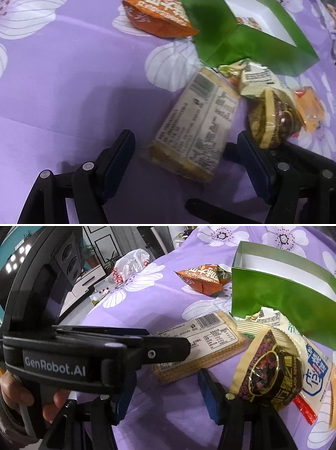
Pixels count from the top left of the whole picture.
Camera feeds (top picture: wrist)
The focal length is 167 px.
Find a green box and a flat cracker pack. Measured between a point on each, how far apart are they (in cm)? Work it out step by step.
Green box: at (243, 30), depth ≈ 15.0 cm
Flat cracker pack: at (198, 129), depth ≈ 13.0 cm
Gap in the image plane ≈ 10.0 cm
Depth gap = 15.0 - 13.0 = 2.0 cm
Total distance = √(gap in the image plane² + depth gap²) = √(10.0² + 2.0²) = 10.2 cm
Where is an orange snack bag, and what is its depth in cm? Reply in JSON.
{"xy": [159, 13], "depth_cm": 14.8}
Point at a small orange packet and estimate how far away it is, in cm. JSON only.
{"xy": [309, 112], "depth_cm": 22.9}
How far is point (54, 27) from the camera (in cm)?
12.0
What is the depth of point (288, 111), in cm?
14.7
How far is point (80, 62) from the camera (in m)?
0.12
